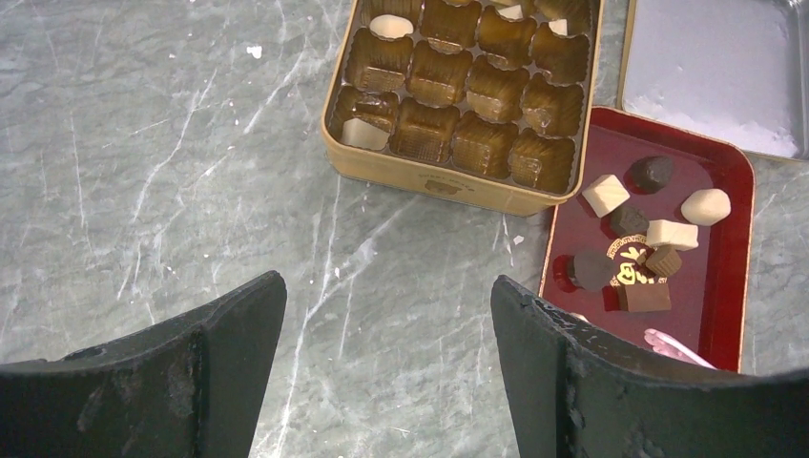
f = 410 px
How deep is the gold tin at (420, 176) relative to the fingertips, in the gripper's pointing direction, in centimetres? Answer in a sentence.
Looking down the gripper's axis, the fingertips are behind the gold tin at (420, 176) by 13.3 centimetres.

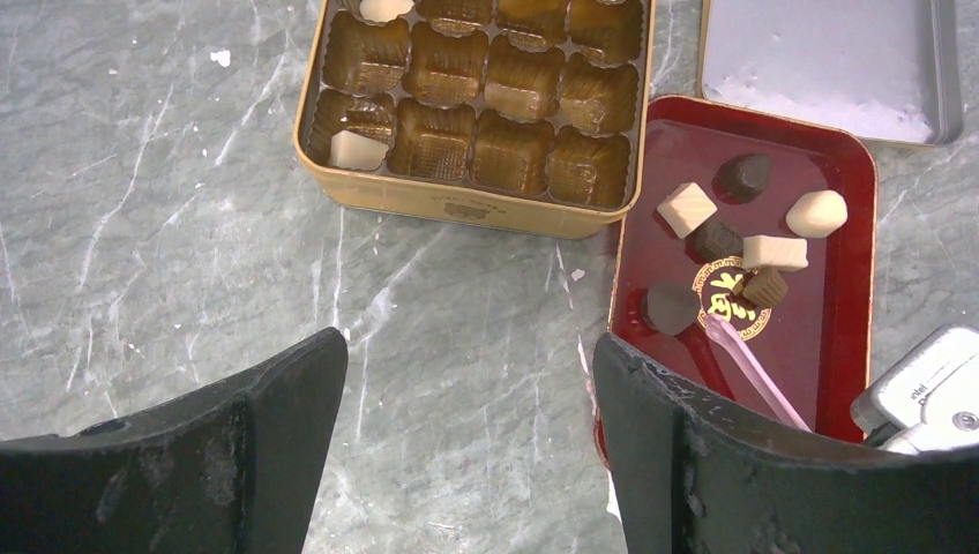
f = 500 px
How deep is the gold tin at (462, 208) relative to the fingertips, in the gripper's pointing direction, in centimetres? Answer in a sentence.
Looking down the gripper's axis, the fingertips are behind the gold tin at (462, 208) by 12.7 centimetres.

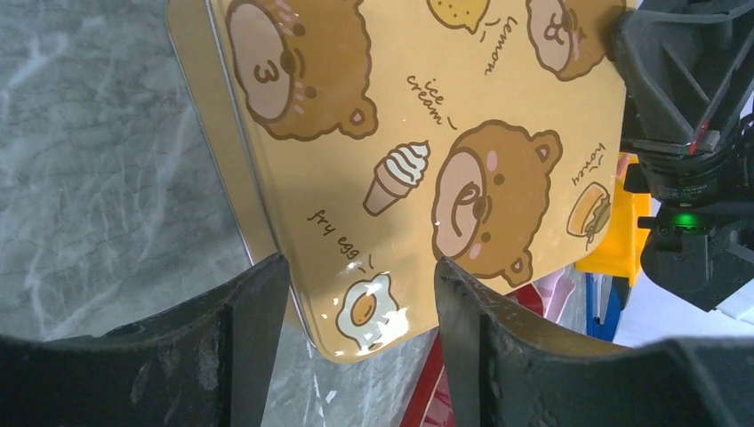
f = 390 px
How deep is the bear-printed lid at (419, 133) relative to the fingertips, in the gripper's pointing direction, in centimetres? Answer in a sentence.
Looking down the gripper's axis, the fingertips are behind the bear-printed lid at (419, 133) by 4.2 centimetres.

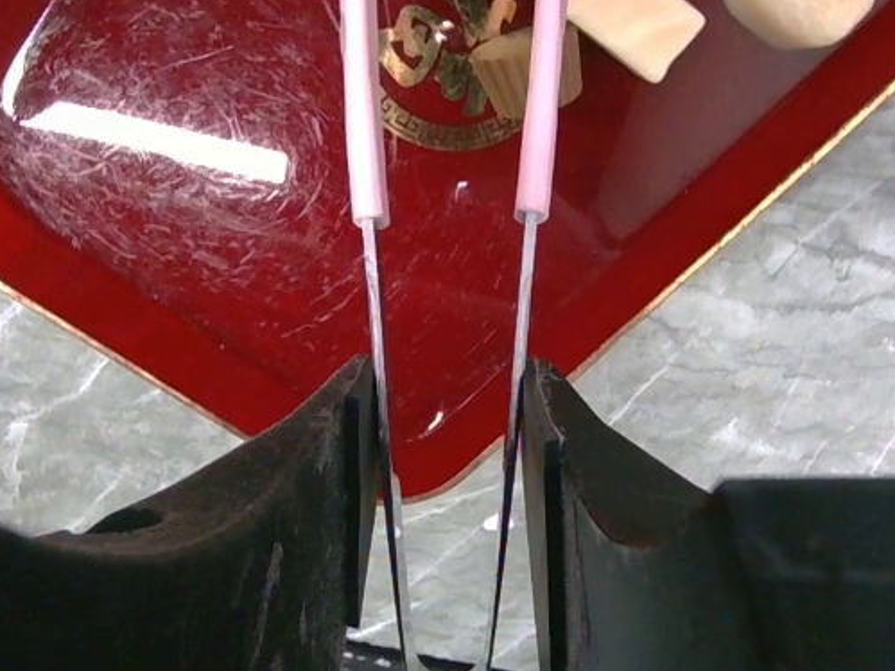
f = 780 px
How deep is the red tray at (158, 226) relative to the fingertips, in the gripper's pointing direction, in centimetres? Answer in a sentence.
Looking down the gripper's axis, the fingertips are behind the red tray at (158, 226) by 6.3 centimetres.

